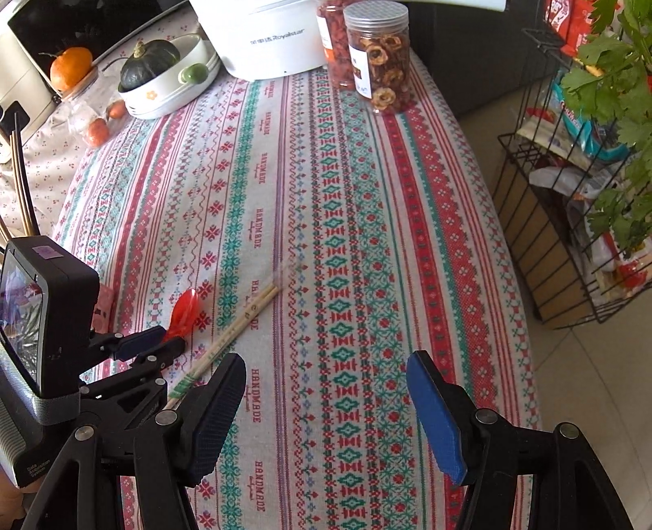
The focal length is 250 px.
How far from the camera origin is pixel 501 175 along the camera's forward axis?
409 millimetres

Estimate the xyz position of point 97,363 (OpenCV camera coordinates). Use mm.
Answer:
(-171, 66, 166)

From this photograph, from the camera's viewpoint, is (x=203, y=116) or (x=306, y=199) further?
(x=203, y=116)

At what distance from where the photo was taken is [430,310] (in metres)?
0.203

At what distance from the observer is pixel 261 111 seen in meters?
0.323

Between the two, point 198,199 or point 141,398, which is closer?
point 141,398

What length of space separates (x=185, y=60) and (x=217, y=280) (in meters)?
0.321

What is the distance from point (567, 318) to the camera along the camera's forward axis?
0.338m

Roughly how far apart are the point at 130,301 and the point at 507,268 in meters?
0.351

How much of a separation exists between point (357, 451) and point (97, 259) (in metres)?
0.354

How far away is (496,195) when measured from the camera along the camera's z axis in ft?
1.477

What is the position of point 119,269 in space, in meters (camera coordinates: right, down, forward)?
(-0.232, -0.005, 0.276)

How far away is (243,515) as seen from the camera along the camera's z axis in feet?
0.540

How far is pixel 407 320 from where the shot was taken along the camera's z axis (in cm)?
20.5

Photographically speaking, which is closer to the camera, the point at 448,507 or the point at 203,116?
the point at 448,507

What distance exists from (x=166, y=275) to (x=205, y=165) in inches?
5.31

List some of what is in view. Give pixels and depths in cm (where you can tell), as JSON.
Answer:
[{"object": "white pot", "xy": [265, 36], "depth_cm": 26.3}, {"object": "chopsticks", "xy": [244, 318], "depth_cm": 22.5}, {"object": "spoon", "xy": [186, 307], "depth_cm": 23.0}, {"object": "green squash", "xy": [141, 66], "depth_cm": 28.9}, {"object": "black wire rack", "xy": [571, 203]}]

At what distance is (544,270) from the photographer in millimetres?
373
